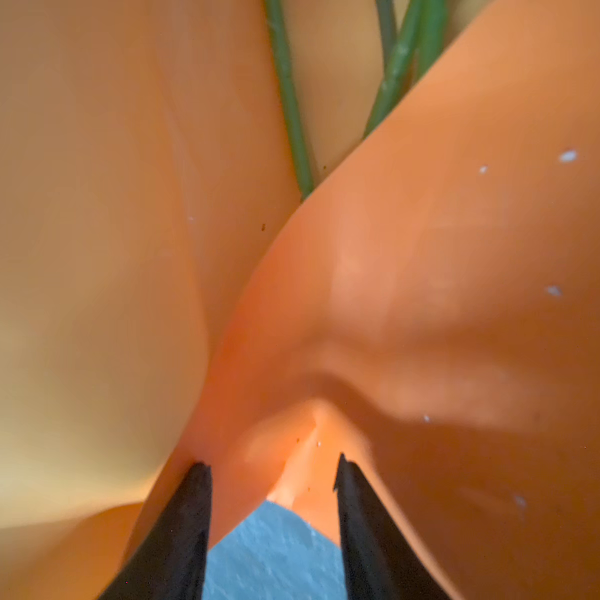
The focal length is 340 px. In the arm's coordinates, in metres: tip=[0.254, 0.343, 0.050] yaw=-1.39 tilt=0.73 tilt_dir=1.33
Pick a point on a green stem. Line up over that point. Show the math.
Green stem: at (406, 46)
Where the gripper would land: (320, 432)
Error right in the image ~ 0.025 m
Error up in the image ~ 0.102 m
Image right, in the arm's axes = (cos(yaw), sin(yaw)) = (cos(-1.39), sin(-1.39)) = (0.180, -0.984)
Image up, in the arm's axes = (-sin(yaw), cos(yaw)) = (0.984, 0.180)
Move = error right * image right + error up * image up = 0.025 * (0.180, -0.984) + 0.102 * (0.984, 0.180) = (0.105, -0.006) m
Target = tip + move = (0.254, 0.343) + (0.105, -0.006) = (0.359, 0.337) m
Length of the move = sqrt(0.105**2 + (-0.006)**2) = 0.105 m
Lined up before the move (within 0.02 m)? 0.105 >= 0.02, so no
